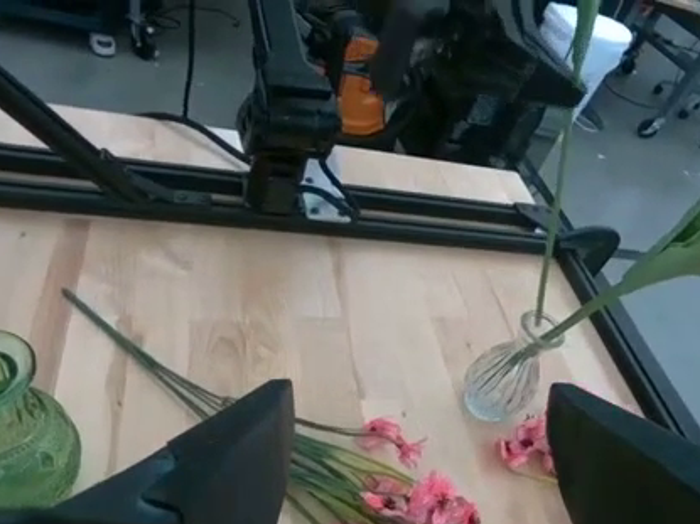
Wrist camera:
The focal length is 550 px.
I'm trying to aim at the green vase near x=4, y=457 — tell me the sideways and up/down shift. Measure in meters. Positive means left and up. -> 0.203, -0.118
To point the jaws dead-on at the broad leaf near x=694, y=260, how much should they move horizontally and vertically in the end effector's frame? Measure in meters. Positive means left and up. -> -0.163, -0.024
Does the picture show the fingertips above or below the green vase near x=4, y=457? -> above
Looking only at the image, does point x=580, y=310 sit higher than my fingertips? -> yes
